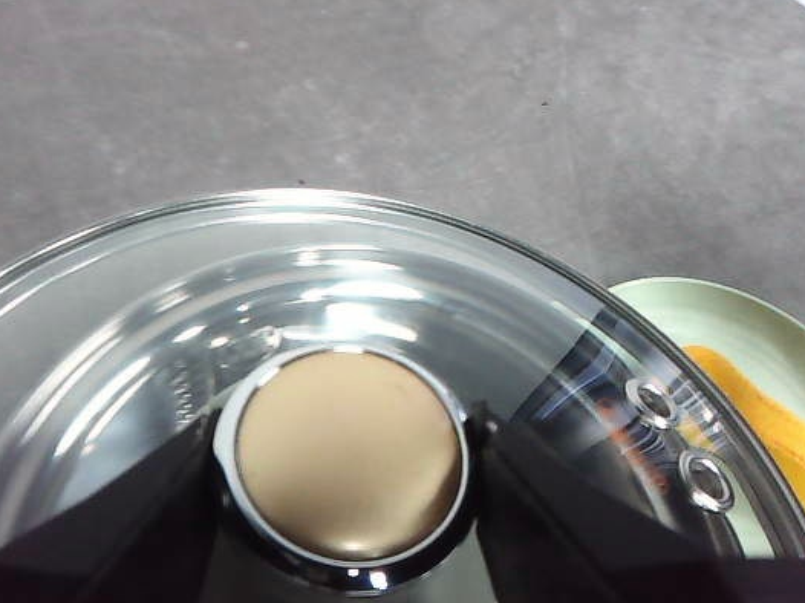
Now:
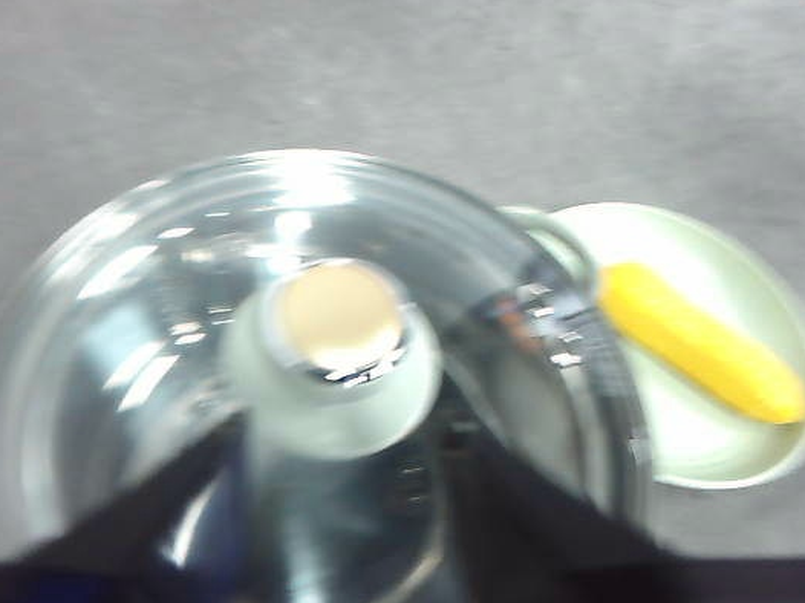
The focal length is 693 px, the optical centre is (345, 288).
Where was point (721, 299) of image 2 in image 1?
[795, 386]
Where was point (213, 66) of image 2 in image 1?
[239, 121]
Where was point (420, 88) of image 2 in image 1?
[457, 145]
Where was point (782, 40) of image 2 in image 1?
out of view
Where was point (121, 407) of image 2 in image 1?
hidden
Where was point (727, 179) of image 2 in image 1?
[793, 249]
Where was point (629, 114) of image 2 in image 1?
[683, 175]
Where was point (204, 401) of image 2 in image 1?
hidden
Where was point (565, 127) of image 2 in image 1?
[614, 189]
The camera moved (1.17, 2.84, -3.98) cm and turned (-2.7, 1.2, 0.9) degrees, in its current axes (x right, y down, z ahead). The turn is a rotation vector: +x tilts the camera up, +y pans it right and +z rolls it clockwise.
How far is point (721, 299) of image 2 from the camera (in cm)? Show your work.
Same point in image 1: (795, 386)
Lens distortion: small
With the camera's turn undone = (795, 386) rotated by (2.7, -1.2, -0.9) degrees = (774, 345)
Parallax in x = 774 - 721 = 53 px
Pixels from centre = 774 - 345 = 429 px
Depth = (focal length * move right - pixels from centre * move ahead) / parallax = (693 * 1.17 - 429 * (-3.98)) / 53 = (810.81 - (-1707.42)) / 53 = 2518.23 / 53 = 47.5 cm
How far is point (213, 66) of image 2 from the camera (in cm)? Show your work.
Same point in image 1: (239, 121)
Lens distortion: small
With the camera's turn undone = (239, 121) rotated by (2.7, -1.2, -0.9) degrees = (220, 87)
Parallax in y = 87 - 66 = 21 px
Pixels from centre = 87 - 288 = -201 px
Depth = (focal length * move down - pixels from centre * move ahead) / parallax = (693 * 2.84 - (-201) * (-3.98)) / 21 = (1968.12 - 799.98) / 21 = 1168.14 / 21 = 55.6 cm
